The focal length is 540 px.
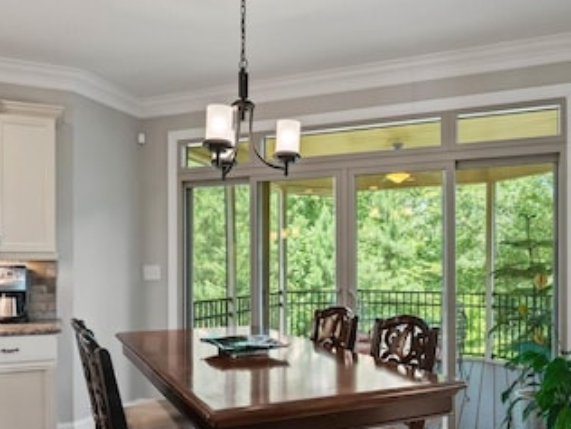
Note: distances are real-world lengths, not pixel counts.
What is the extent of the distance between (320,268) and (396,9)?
6.21ft

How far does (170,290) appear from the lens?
451cm

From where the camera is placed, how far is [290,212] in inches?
169

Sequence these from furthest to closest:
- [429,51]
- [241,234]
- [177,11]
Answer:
1. [241,234]
2. [429,51]
3. [177,11]

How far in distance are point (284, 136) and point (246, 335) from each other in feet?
3.25

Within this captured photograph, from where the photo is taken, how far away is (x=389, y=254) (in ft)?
13.0

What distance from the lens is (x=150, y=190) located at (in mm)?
4682

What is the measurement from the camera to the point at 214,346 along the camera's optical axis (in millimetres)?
2420

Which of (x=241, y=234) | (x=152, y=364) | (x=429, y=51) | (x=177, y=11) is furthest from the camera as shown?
(x=241, y=234)

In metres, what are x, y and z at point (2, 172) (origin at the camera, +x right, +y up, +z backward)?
(-1.89, 0.27, -3.63)

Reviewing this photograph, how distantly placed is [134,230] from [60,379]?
1.34 metres

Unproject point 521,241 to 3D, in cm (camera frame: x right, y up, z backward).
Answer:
(159, -19, -365)

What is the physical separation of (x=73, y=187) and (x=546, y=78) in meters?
3.37

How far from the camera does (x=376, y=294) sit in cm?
397

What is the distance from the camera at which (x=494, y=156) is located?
12.0 feet

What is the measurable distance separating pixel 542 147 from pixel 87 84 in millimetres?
3256

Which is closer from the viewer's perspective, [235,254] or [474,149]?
[474,149]

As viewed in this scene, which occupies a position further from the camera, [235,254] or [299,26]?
[235,254]

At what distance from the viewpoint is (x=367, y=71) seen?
159 inches

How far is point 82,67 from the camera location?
13.2 ft

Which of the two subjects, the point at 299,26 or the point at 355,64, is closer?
the point at 299,26

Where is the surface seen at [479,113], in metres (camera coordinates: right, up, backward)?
(1.31, 0.67, -3.75)

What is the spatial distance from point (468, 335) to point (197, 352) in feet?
7.28
